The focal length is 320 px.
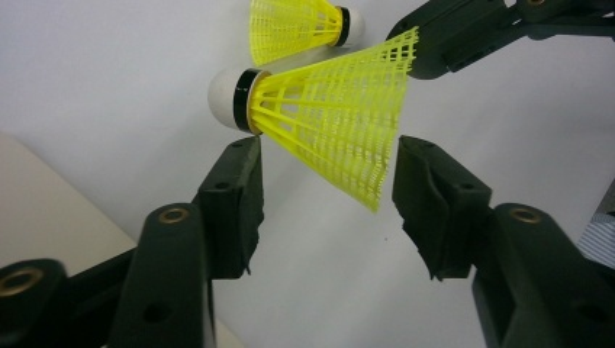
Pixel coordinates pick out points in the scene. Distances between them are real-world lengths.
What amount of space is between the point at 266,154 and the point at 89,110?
0.125 metres

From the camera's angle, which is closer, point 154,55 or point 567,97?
point 154,55

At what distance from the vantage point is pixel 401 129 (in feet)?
0.779

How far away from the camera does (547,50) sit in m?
0.264

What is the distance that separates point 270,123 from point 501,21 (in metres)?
0.085

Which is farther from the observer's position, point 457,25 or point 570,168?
point 570,168

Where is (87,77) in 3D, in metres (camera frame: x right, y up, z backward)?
(-0.155, 0.068, -0.220)

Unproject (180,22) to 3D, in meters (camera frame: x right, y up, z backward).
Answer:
(-0.095, 0.114, -0.234)

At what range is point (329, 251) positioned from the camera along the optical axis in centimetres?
21.7

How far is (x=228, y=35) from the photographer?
236 mm

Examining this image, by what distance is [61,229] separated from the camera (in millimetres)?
198

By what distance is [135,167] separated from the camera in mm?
213

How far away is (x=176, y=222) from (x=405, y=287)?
7.42 inches

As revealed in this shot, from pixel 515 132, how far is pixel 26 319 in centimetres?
29.3

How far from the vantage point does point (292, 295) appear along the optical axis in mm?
210

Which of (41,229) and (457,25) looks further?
(41,229)

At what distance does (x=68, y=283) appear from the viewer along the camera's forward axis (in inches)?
2.40
